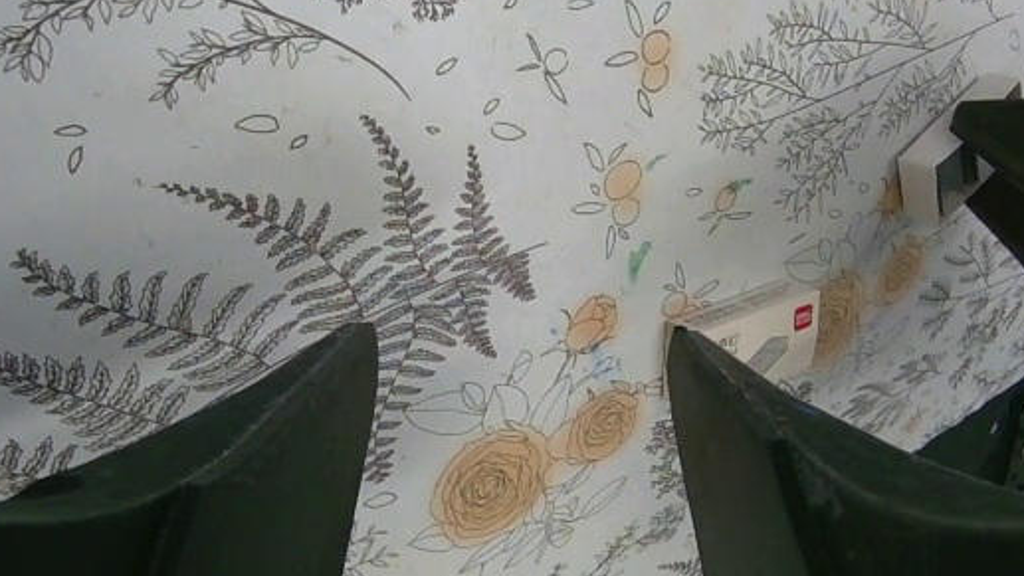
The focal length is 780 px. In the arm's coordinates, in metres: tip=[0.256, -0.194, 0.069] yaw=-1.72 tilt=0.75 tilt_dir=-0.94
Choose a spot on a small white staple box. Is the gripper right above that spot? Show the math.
Small white staple box: at (767, 323)
Spot straight below the gripper: (408, 258)
Gap right in the image ~ 0.114 m
Gap up in the image ~ -0.041 m
Image right, in the arm's axes = (cos(yaw), sin(yaw)) = (cos(-1.72), sin(-1.72)) = (-0.149, -0.989)
Image up, in the arm's axes = (-sin(yaw), cos(yaw)) = (0.989, -0.149)
Move = gap right * image right + gap up * image up = 0.114 * (-0.149, -0.989) + (-0.041) * (0.989, -0.149) = (-0.058, -0.107) m
Target = tip + move = (0.256, -0.194) + (-0.058, -0.107) = (0.198, -0.301) m
Distance to move = sqrt((-0.058)**2 + (-0.107)**2) = 0.122 m
Lined up (within 0.02 m)? 0.122 >= 0.02, so no
